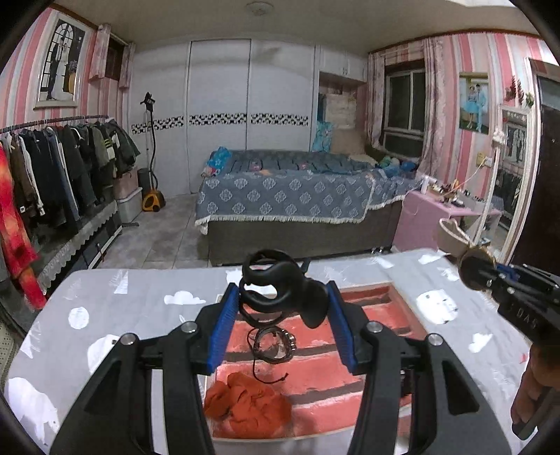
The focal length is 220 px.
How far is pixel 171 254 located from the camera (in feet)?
5.873

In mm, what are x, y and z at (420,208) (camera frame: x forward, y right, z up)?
(1511, 1166, 176)

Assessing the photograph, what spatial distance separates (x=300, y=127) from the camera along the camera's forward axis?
3.188m

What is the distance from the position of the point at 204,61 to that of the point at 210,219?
275.8cm

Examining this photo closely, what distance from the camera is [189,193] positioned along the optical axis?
10.781 feet

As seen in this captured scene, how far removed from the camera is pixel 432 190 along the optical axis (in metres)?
1.540

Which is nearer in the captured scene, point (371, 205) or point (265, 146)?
point (371, 205)

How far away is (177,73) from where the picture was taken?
235.7 cm

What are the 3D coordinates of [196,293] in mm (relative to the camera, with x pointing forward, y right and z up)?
(387, -164, -124)

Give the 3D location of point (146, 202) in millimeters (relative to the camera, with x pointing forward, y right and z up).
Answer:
(2646, -1908, 389)

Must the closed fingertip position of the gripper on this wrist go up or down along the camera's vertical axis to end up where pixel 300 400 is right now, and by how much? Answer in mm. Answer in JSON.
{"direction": "down", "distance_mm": 184}

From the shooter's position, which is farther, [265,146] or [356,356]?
[265,146]

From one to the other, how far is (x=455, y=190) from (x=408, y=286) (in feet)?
6.025

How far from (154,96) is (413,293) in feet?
12.243

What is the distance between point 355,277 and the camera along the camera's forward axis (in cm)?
44.7

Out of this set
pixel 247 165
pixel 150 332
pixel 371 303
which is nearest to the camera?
pixel 150 332

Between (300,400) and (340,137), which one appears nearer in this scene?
(300,400)

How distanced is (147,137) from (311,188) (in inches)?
112.69

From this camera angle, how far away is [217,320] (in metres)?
0.078

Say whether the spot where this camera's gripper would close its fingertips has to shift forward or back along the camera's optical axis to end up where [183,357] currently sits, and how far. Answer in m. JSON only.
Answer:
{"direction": "back", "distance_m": 0.076}

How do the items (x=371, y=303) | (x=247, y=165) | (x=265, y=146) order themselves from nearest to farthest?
(x=371, y=303) < (x=247, y=165) < (x=265, y=146)

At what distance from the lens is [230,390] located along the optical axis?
18.0 cm

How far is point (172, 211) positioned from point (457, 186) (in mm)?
3429

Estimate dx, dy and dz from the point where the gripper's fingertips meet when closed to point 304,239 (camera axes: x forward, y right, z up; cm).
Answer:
(149.6, 18.3, -4.3)

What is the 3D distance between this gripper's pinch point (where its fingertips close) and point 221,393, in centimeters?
16.4

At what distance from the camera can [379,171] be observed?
212.8 cm

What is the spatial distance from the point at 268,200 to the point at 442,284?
3.894ft
